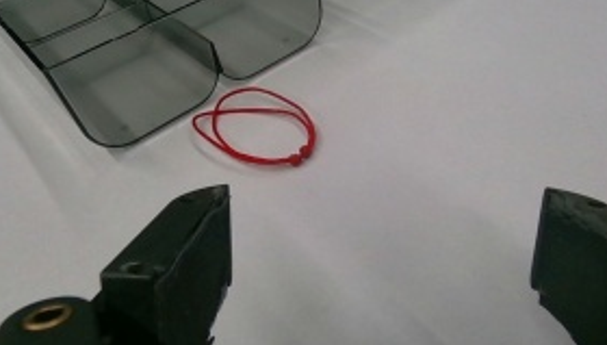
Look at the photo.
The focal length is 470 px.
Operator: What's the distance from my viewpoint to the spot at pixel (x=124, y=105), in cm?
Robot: around 18.7 cm
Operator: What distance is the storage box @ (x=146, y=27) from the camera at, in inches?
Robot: around 6.9 in
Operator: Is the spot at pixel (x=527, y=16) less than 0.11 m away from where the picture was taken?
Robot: no
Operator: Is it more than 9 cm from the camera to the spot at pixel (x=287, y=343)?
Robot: yes
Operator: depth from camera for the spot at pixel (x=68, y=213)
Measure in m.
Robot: around 0.179 m
